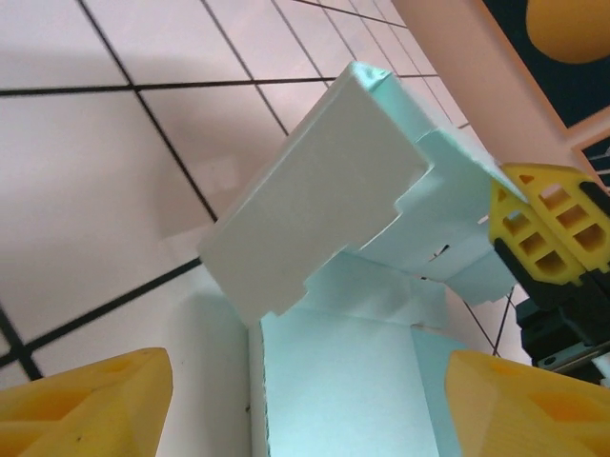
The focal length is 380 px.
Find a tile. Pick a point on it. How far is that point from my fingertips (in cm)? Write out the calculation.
Where the fingertips would meet: pixel (308, 367), depth ≈ 9.4 cm
Tile: pixel (100, 208), depth ≈ 16.2 cm
Forward = object depth − fingertip depth = 16.2 − 9.4 = 6.8 cm
Right of the fingertips ≈ -8.9 cm
Down from the fingertips ≈ -4.4 cm
Distance = √(forward² + right² + down²) = √(6.8² + (-8.9)² + (-4.4)²) = 12.0 cm
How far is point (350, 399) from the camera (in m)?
0.207
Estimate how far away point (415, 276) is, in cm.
29.4
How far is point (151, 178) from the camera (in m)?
0.185
